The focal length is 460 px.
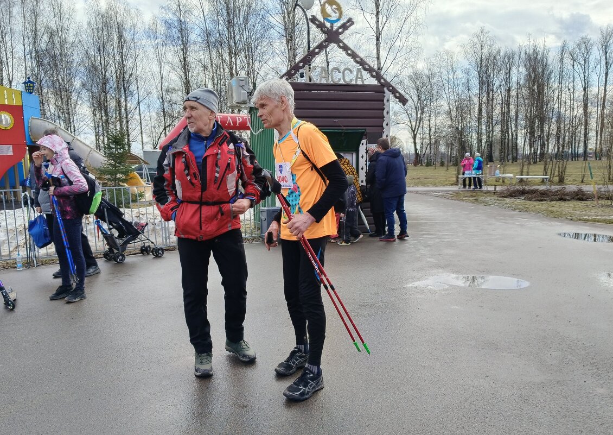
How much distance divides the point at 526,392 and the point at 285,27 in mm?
27460

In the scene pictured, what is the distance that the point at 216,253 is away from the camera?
3.62 metres

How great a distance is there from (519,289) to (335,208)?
11.6 ft

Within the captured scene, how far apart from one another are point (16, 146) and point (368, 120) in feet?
54.3

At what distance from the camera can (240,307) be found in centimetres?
371

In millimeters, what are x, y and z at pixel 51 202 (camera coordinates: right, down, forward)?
(-3115, -186, 5676)

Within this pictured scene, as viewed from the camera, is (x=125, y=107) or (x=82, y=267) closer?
(x=82, y=267)

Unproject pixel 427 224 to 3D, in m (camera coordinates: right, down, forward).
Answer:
(3.10, 0.18, 11.88)

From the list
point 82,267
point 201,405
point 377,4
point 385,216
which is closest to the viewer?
point 201,405

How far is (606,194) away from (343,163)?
35.1 feet

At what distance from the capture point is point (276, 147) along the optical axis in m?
3.43

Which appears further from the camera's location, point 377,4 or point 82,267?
point 377,4

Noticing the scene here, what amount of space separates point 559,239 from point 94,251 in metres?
9.02

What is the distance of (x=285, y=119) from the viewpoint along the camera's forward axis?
10.7 ft

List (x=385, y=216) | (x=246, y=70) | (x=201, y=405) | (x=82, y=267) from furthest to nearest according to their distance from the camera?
(x=246, y=70) > (x=385, y=216) > (x=82, y=267) > (x=201, y=405)

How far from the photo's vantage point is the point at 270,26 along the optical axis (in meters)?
28.7

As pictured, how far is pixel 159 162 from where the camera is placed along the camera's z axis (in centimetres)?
338

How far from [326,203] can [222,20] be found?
106ft

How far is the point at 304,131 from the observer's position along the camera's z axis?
3.15 meters

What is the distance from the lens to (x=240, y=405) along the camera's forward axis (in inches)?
121

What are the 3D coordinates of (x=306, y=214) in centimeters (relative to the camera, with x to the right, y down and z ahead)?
(0, -2, 303)

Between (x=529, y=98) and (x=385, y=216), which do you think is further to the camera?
(x=529, y=98)

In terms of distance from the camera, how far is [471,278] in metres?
6.29
